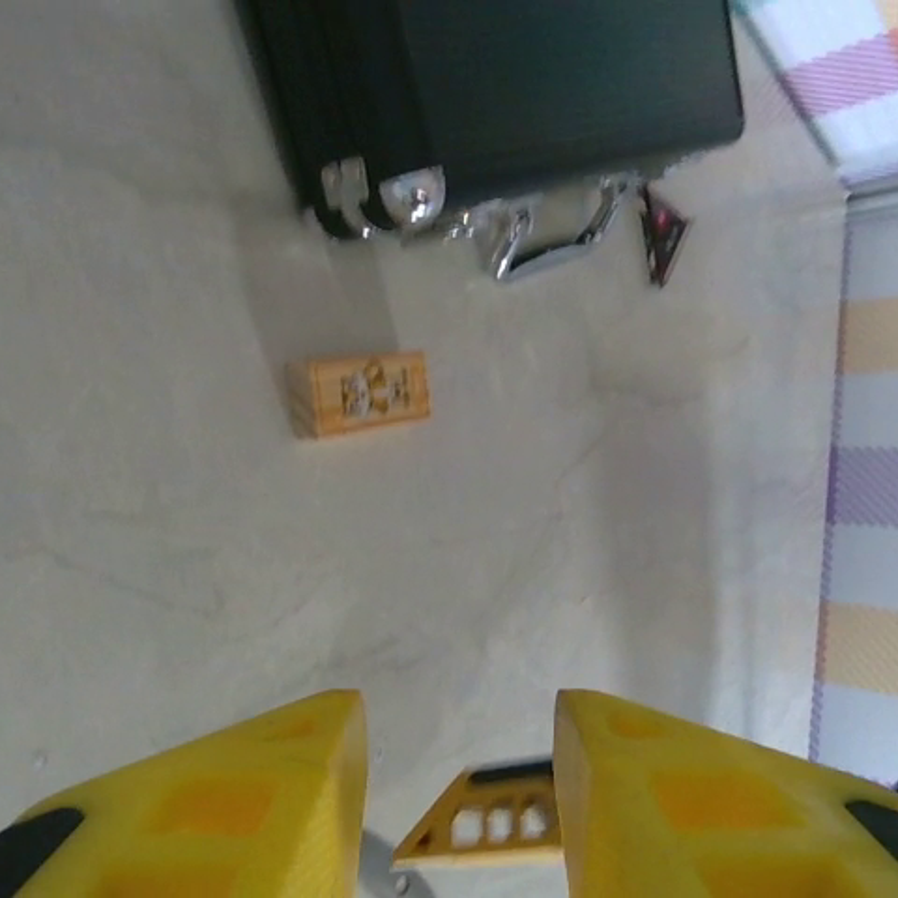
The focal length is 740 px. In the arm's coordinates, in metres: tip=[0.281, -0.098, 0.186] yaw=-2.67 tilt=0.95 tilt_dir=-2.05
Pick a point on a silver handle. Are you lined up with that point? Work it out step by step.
Silver handle: at (550, 255)
Where the gripper would land if lowered vertically: (4, 597)
Gap right in the picture: about 0.245 m
Gap up in the picture: about 0.148 m
Picture right, in the arm's axes = (cos(yaw), sin(yaw)) = (cos(-2.67), sin(-2.67)) = (-0.891, -0.454)
Picture up, in the arm's axes = (-sin(yaw), cos(yaw)) = (0.454, -0.891)
Move = gap right * picture right + gap up * picture up = 0.245 * (-0.891, -0.454) + 0.148 * (0.454, -0.891) = (-0.151, -0.243) m
Goal = tip + move = (0.281, -0.098) + (-0.151, -0.243) = (0.130, -0.341) m
Length of the move = sqrt((-0.151)^2 + (-0.243)^2) = 0.286 m
Lined up (within 0.02 m)? 0.286 >= 0.02, so no
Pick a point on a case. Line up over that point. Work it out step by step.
Case: at (511, 103)
Where the gripper would land if lowered vertically: (4, 597)
Gap right in the picture: about 0.138 m
Gap up in the picture: about 0.168 m
Picture right, in the arm's axes = (cos(yaw), sin(yaw)) = (cos(-2.67), sin(-2.67)) = (-0.891, -0.454)
Picture up, in the arm's axes = (-sin(yaw), cos(yaw)) = (0.454, -0.891)
Move = gap right * picture right + gap up * picture up = 0.138 * (-0.891, -0.454) + 0.168 * (0.454, -0.891) = (-0.047, -0.212) m
Goal = tip + move = (0.281, -0.098) + (-0.047, -0.212) = (0.234, -0.310) m
Length of the move = sqrt((-0.047)^2 + (-0.212)^2) = 0.217 m
Lined up before the move (within 0.02 m)? 0.217 >= 0.02, so no
